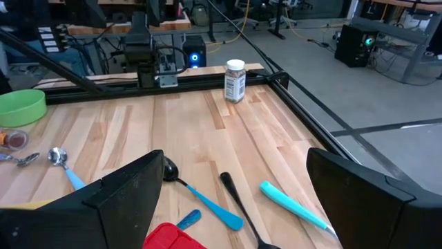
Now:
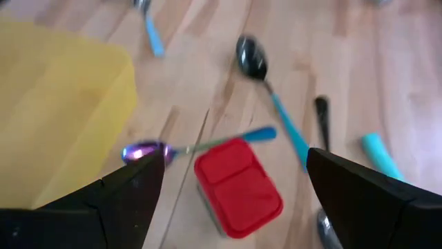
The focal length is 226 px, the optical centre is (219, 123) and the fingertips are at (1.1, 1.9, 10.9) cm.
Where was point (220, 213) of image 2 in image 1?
out of view
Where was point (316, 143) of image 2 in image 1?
[232, 206]
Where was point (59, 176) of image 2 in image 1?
out of view
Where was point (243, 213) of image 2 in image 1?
out of view
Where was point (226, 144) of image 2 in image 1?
[156, 229]
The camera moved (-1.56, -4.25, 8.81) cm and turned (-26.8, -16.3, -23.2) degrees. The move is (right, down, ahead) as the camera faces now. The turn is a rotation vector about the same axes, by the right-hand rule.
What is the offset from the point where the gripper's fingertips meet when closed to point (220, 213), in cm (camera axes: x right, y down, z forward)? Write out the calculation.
In image 1: out of view, so can't triangulate
Estimated depth ≈ 15.6 cm
Right of the camera = (x - centre x) × depth / focal length = (220 - 219) × 15.6 / 226 = 0.1 cm
Down from the camera = (y - centre y) × depth / focal length = (213 - 123) × 15.6 / 226 = 6.2 cm
From the fingertips = (right, down, depth) - fingertips = (0.1, 6.2, 15.6) - (1.1, 1.9, 10.9) = (-1.0, 4.3, 4.7) cm
Is that point where the fingertips would close? no
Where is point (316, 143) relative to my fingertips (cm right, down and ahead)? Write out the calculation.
In image 1: (232, 206)
Lens distortion: small
Corrected for the turn = (232, 206) rotated by (26.8, 16.3, 23.2) degrees = (283, 112)
Parallax in x = 283 - 316 = -33 px
Pixels from centre = 283 - 219 = 64 px
Depth = (focal length × move right - pixels from centre × move ahead) / parallax = (226 × (-1.56) - 64 × 8.81) / (-33) = (-352.56 - 563.84) / (-33) = -916.4 / (-33) = 27.8 cm
Right of the camera = (x - centre x) × depth / focal length = (316 - 219) × 27.8 / 226 = 11.9 cm
Down from the camera = (y - centre y) × depth / focal length = (143 - 123) × 27.8 / 226 = 2.5 cm
From the fingertips = (right, down, depth) - fingertips = (11.9, 2.5, 27.8) - (1.1, 1.9, 10.9) = (10.8, 0.6, 16.9) cm
Is that point where the fingertips would close? no
